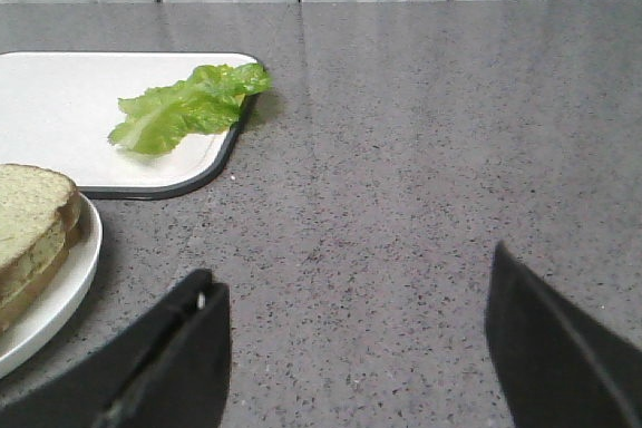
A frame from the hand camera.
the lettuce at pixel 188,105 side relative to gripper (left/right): Left.
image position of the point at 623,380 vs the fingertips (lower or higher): Lower.
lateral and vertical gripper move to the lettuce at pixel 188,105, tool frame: 14 centimeters left, 6 centimeters down.
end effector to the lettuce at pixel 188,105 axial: 36 centimeters.
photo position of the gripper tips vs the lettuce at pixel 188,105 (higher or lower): Lower.
